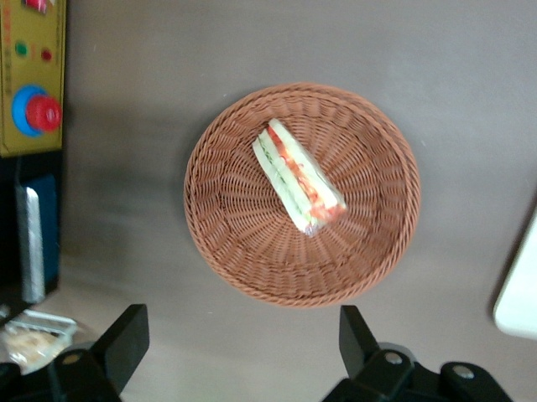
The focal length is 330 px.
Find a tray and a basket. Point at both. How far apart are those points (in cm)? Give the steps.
Tray: at (520, 293), depth ≈ 47.3 cm
Basket: at (227, 227), depth ≈ 47.3 cm
Offset in the image plane ≈ 43.8 cm
Depth offset = 47.3 − 47.3 = 0.0 cm
Total distance = √(offset in the image plane² + depth offset²) = √(43.8² + 0.0²) = 43.8 cm
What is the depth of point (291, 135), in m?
0.387
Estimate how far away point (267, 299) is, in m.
0.454
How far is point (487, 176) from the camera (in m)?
0.429
